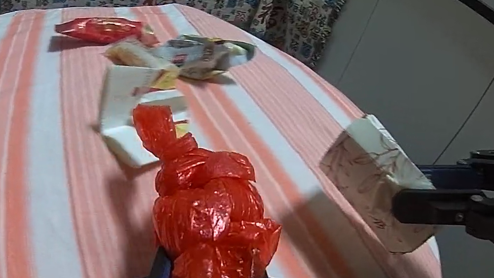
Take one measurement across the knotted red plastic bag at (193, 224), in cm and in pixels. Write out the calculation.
True size ≈ 4.3 cm
Edges: (155, 230), (263, 214)
Size in pixels = √((263 - 155)² + (230 - 214)²) = 109 px
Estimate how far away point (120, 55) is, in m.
0.303
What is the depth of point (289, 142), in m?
0.277
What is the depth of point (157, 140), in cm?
15.3
